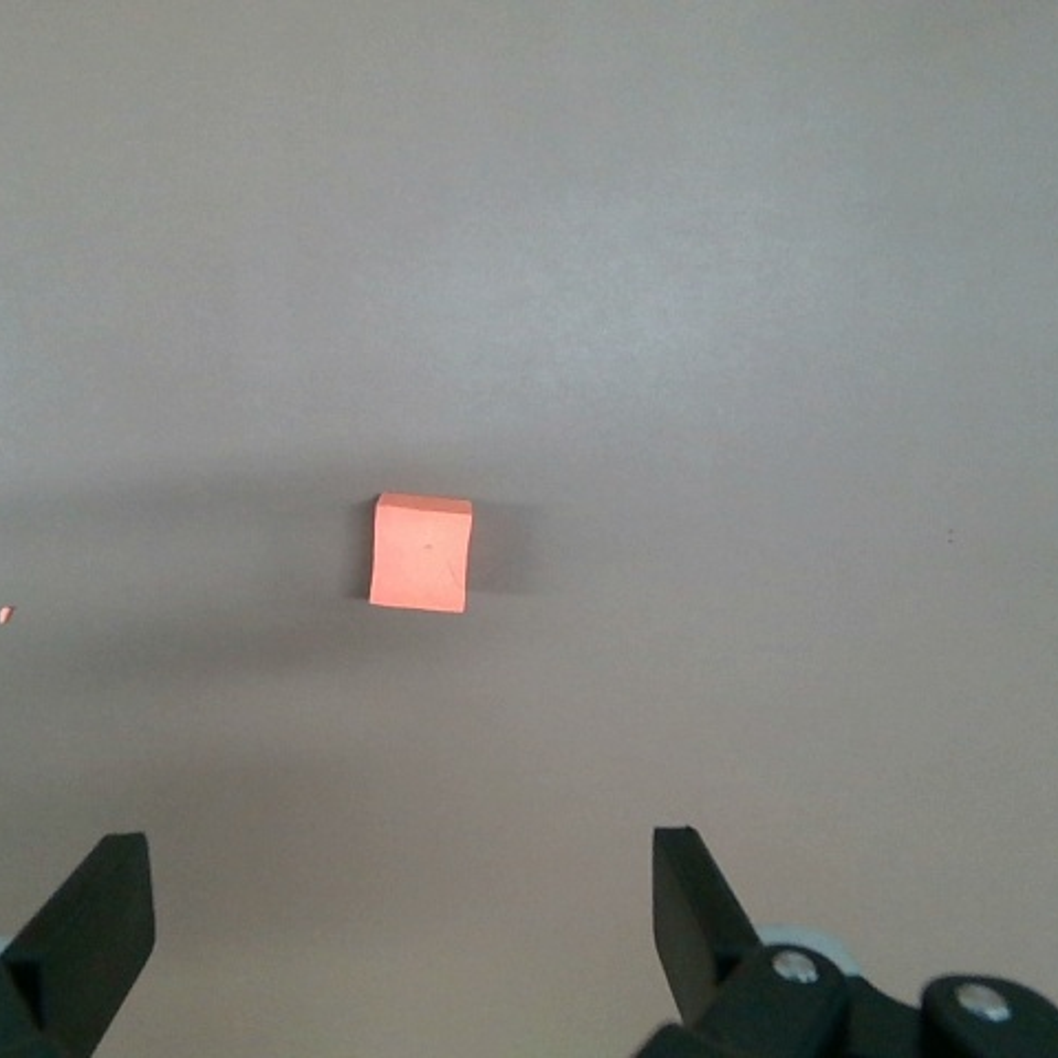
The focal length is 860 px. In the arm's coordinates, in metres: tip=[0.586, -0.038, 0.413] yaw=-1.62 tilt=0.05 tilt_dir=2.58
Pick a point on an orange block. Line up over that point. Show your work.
Orange block: pixel (422, 530)
Where the gripper would land: (450, 536)
Gap right in the image ≈ -0.017 m
Gap up in the image ≈ 0.004 m
Image right, in the arm's axes = (cos(yaw), sin(yaw)) = (cos(-1.62), sin(-1.62)) = (-0.049, -0.999)
Image up, in the arm's axes = (-sin(yaw), cos(yaw)) = (0.999, -0.049)
Move = gap right * image right + gap up * image up = -0.017 * (-0.049, -0.999) + 0.004 * (0.999, -0.049) = (0.005, 0.017) m
Target = tip + move = (0.586, -0.038) + (0.005, 0.017) = (0.591, -0.021) m
Distance to move = sqrt(0.005^2 + 0.017^2) = 0.018 m
Lined up already (within 0.02 m)? 0.018 < 0.02, so yes
